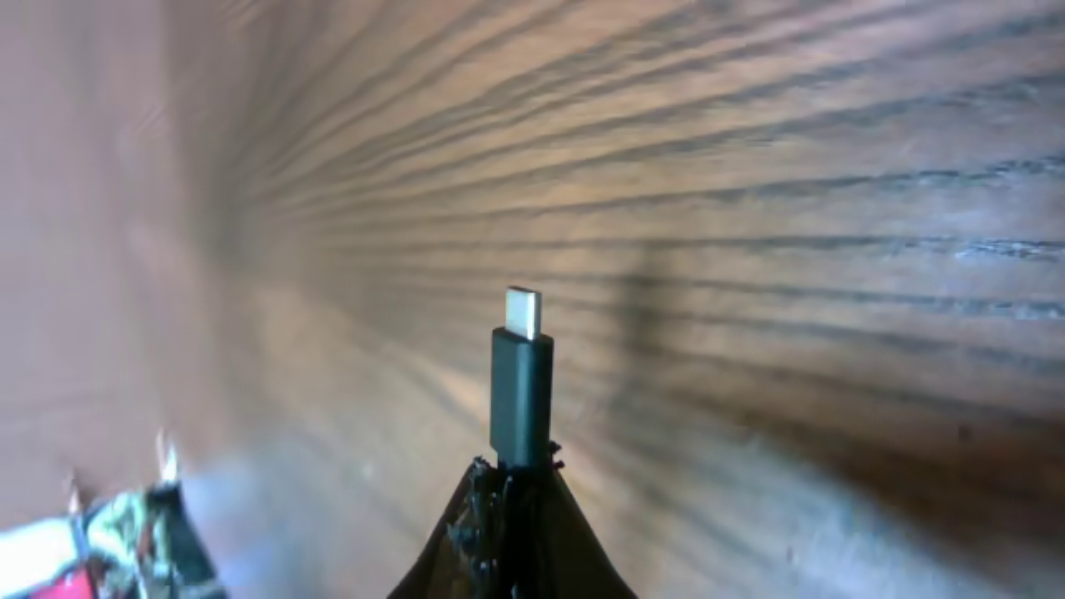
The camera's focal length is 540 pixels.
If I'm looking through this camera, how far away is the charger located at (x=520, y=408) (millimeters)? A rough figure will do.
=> 86
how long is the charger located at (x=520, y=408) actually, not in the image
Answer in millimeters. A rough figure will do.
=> 28
